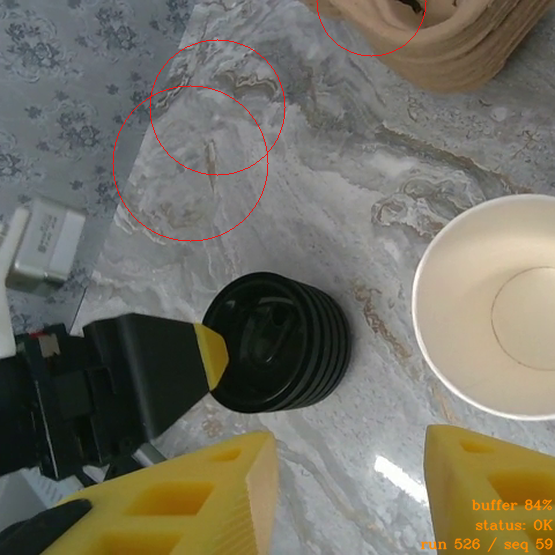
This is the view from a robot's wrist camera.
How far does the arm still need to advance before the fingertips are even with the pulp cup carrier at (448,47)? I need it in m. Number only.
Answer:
0.185
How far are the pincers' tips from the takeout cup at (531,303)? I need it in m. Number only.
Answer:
0.211
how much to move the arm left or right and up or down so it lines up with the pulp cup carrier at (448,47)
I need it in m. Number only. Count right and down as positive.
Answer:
[0.052, -0.080]
